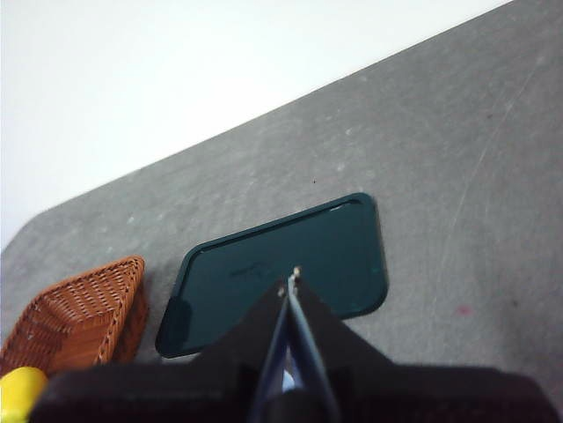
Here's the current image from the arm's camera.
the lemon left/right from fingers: left by 0.280m
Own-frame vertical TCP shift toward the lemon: down
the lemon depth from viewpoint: 0.416m
